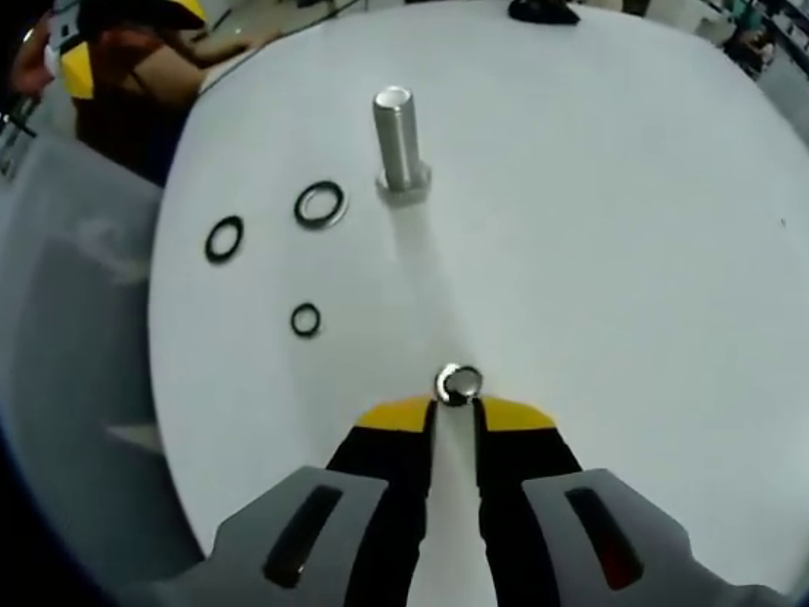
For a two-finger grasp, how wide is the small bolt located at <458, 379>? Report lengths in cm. about 2.0 cm
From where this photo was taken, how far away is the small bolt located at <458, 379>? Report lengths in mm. about 132 mm
